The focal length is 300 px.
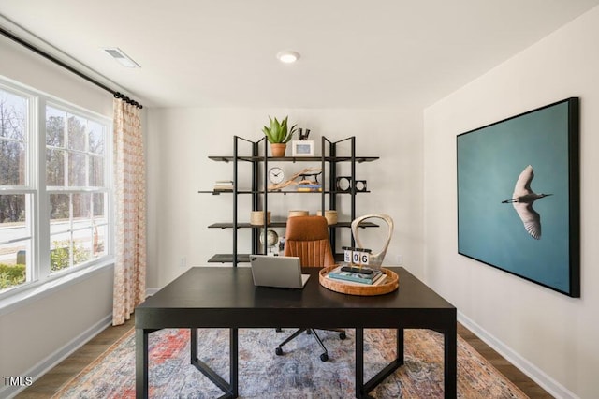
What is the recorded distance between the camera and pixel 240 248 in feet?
12.4

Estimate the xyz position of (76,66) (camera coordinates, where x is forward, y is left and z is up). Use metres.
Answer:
(2.46, 1.86, 1.11)

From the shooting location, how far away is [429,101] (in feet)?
11.3

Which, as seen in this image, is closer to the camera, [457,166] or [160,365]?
[160,365]

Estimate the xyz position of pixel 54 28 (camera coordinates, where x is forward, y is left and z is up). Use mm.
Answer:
(1914, 1586, 1107)

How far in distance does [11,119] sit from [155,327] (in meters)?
1.92

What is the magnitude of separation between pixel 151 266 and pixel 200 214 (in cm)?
91

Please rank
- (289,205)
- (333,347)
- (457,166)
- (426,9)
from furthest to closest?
(289,205), (457,166), (333,347), (426,9)

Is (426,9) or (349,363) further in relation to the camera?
(349,363)

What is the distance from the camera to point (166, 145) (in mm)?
3736

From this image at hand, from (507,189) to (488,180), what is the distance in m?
0.24

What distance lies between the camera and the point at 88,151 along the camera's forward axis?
2.90 metres

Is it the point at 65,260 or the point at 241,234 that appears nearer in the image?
the point at 65,260

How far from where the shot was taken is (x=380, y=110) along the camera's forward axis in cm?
376

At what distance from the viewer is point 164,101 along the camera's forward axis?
347 cm

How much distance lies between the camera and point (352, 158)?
3.34m

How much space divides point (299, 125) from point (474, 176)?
6.70 ft

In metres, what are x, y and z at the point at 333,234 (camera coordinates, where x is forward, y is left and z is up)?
(3.56, -0.41, -0.42)

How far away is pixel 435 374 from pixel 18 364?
2910 mm

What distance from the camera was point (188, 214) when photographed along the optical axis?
376 cm

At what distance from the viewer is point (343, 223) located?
3570mm

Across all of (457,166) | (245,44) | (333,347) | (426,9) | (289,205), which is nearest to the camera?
(426,9)

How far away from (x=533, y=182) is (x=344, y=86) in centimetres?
178
